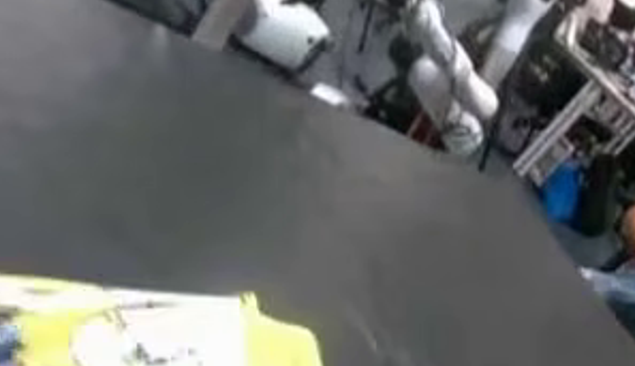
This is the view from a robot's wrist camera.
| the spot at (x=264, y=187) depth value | 49.2cm. |
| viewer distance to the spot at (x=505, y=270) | 65.0cm. |
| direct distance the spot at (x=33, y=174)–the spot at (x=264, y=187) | 17.0cm. |
